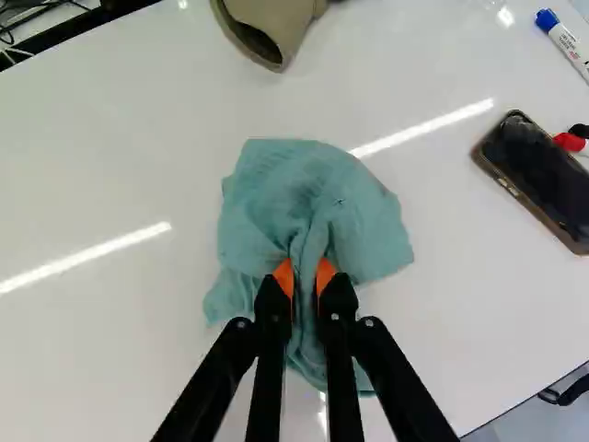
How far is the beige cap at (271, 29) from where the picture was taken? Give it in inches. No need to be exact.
Estimated at 9 in.
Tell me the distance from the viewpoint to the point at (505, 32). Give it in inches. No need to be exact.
Somewhere near 11 in.
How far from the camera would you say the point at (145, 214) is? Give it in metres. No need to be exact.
It's roughly 0.23 m from the lens.
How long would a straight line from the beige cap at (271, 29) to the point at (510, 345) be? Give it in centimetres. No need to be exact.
About 40 cm apart.
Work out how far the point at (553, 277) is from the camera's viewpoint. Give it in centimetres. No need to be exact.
I'd estimate 22 cm.
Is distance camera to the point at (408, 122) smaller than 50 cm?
Yep.
